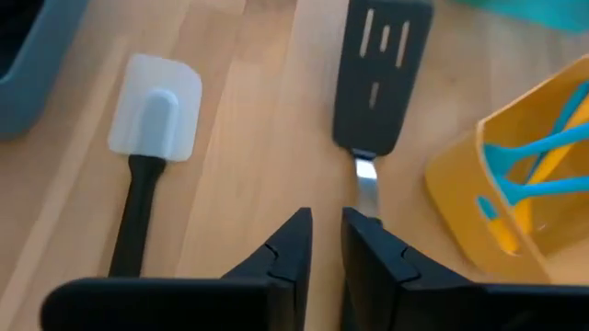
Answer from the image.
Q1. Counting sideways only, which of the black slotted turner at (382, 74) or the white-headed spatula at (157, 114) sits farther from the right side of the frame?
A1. the white-headed spatula

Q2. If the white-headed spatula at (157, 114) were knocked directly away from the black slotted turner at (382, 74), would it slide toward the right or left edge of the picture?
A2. left

